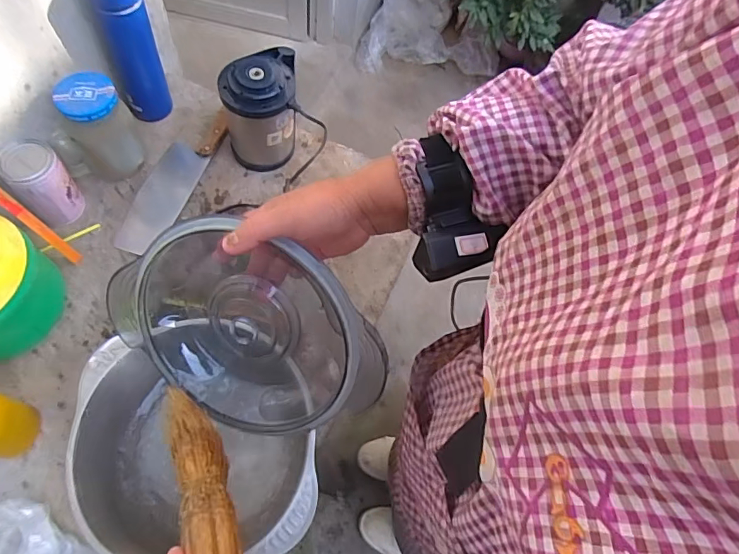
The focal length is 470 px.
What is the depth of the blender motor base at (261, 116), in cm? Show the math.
Opposite edges: (256, 52), (260, 172)
Actual span ≈ 17.9 cm
Span in pixels = √((260 - 256)² + (172 - 52)²) = 120 px
Depth = focal length · actual span / span in pixels = 470 · 17.9 / 120 = 70.1 cm
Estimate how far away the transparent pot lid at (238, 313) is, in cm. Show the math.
Opposite edges: (122, 321), (358, 321)
Actual span ≈ 21.6 cm
Span in pixels = 358 - 122 = 236 px
Depth = focal length · actual span / span in pixels = 470 · 21.6 / 236 = 43.0 cm
